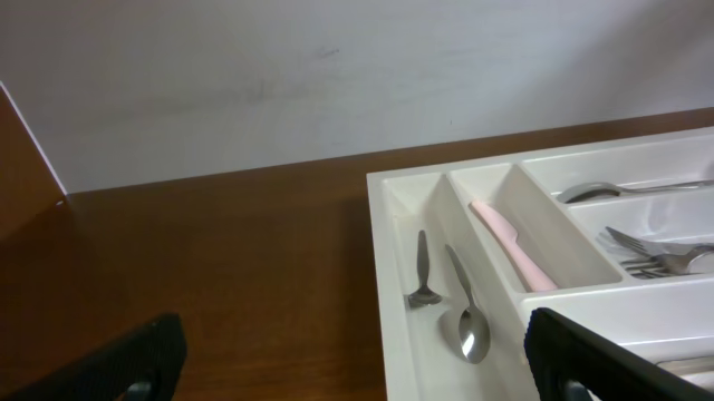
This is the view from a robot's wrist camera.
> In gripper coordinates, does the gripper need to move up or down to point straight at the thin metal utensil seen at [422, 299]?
down
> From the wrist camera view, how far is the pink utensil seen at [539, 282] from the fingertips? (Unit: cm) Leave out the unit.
26.1
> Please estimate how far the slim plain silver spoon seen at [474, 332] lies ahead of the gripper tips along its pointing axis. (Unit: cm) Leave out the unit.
12.7
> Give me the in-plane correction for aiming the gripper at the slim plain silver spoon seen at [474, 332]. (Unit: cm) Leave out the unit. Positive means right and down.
(+8.7, +13.3)
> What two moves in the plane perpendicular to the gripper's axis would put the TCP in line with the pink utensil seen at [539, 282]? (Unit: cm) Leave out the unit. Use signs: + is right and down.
(+15.3, +12.3)
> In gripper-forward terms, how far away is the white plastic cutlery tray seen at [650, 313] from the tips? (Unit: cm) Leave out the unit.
11.8
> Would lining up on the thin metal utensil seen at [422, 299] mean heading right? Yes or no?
yes
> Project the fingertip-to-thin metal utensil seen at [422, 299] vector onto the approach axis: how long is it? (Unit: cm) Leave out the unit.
17.3
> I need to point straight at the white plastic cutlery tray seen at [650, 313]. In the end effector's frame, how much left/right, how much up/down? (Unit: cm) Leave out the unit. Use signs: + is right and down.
(+20.2, +10.6)
